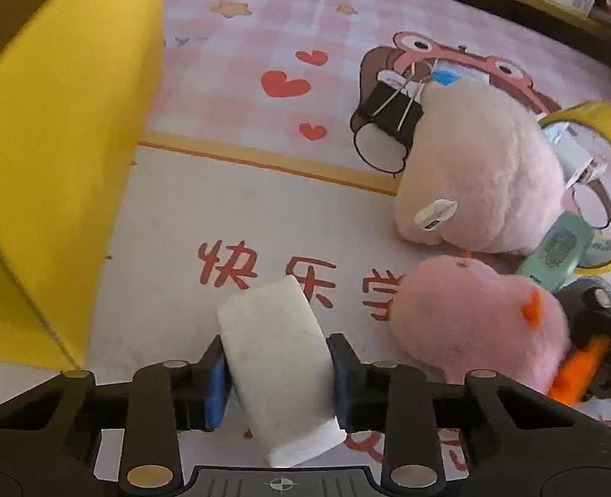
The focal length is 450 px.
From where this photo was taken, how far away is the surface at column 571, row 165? I'd say 25.7 cm.
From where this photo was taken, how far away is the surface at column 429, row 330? I'd say 16.8 cm.
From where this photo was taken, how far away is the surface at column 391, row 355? I'd say 18.7 cm.
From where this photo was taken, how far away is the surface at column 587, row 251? I'd say 21.4 cm.
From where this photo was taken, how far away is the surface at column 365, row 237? I'd say 22.3 cm.
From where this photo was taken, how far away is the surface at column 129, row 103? I'd say 20.3 cm.
